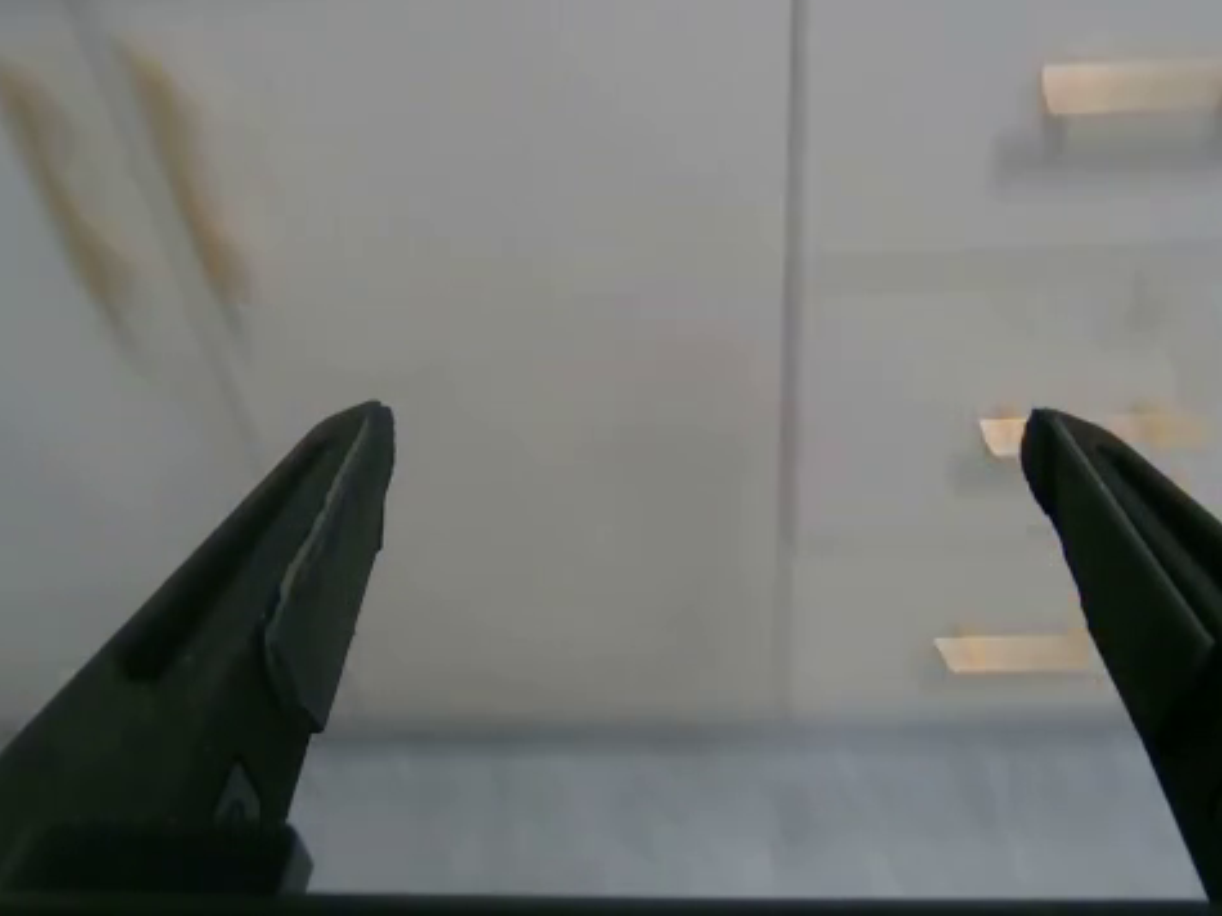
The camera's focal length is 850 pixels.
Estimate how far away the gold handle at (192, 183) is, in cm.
45.4
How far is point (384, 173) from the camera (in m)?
0.473
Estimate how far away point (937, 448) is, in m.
0.568
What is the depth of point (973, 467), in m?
0.576
